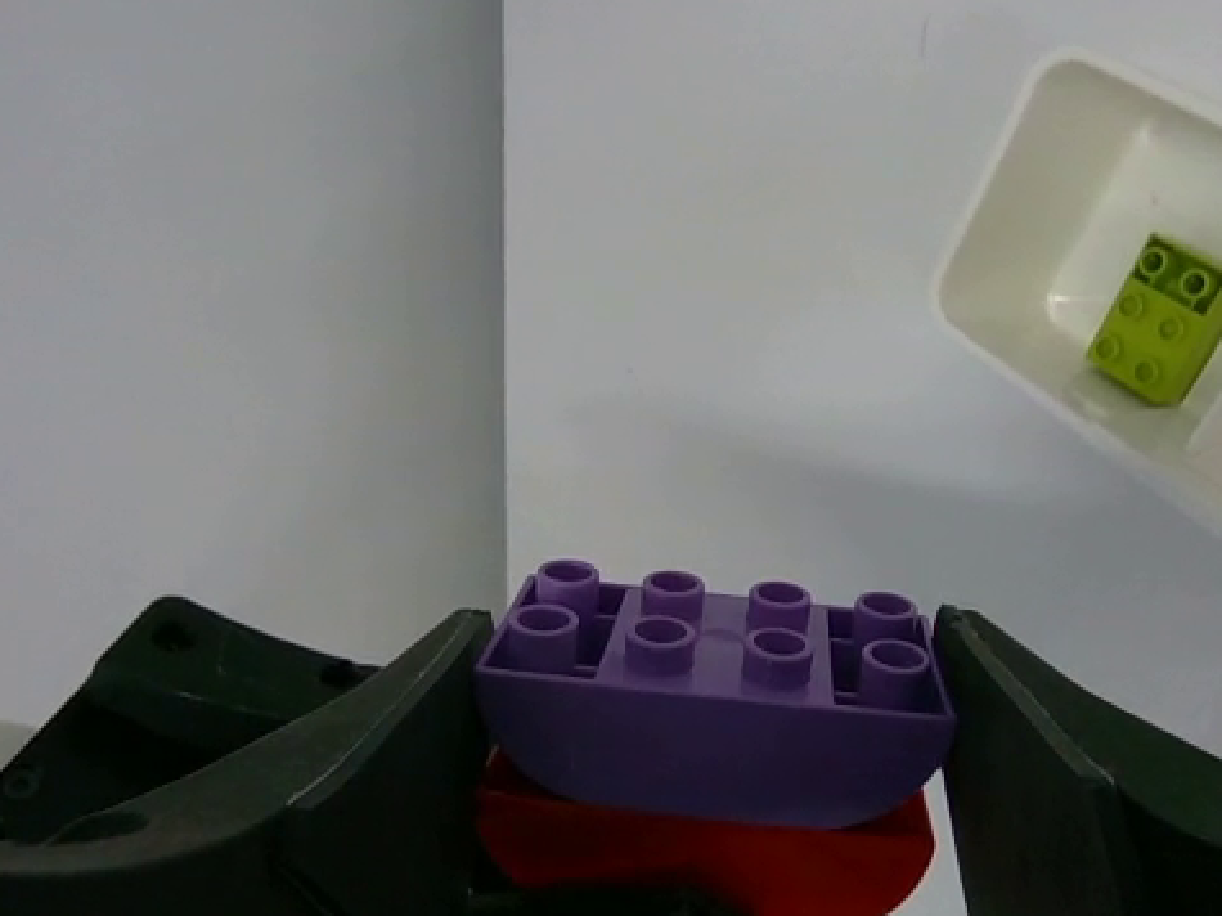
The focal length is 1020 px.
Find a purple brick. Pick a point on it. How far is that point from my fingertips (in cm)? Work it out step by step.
Where the fingertips would meet: pixel (717, 625), depth ≈ 14.9 cm
Purple brick: pixel (713, 693), depth ≈ 12.6 cm
Forward = object depth - fingertip depth = 12.6 - 14.9 = -2.3 cm
Right of the fingertips ≈ 0.0 cm
Down from the fingertips ≈ 0.5 cm
Straight-line distance = √(forward² + right² + down²) = √((-2.3)² + 0.0² + 0.5²) = 2.4 cm
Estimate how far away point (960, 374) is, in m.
0.414
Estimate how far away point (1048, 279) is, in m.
0.379
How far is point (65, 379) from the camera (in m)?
0.598
